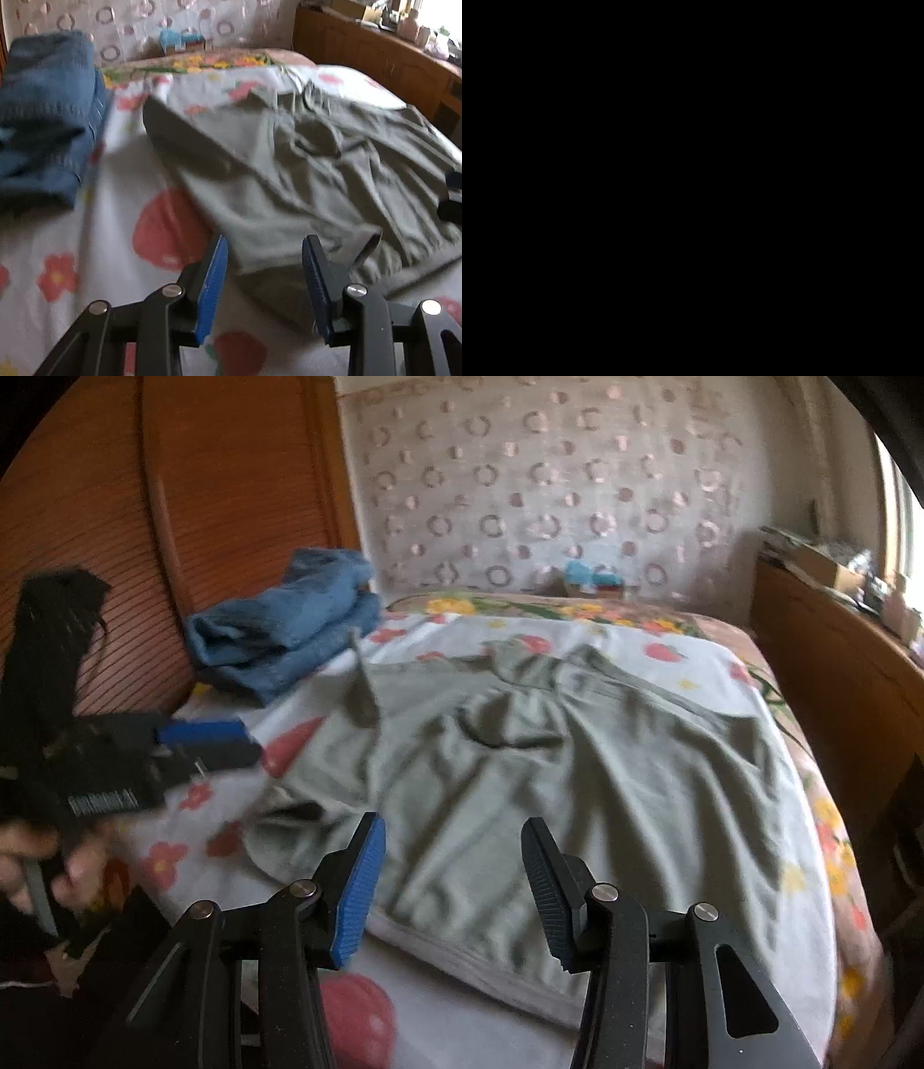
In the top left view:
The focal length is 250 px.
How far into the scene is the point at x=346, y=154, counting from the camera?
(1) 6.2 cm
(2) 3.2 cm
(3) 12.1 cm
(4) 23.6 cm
4
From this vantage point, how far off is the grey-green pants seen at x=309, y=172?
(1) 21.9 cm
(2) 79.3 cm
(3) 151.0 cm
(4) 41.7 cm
1
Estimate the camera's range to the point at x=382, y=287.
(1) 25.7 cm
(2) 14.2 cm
2
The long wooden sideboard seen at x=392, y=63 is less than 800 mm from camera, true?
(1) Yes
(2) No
2
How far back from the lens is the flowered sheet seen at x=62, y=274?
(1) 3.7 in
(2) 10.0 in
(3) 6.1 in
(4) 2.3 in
3
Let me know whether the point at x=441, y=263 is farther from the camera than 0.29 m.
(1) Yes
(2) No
2
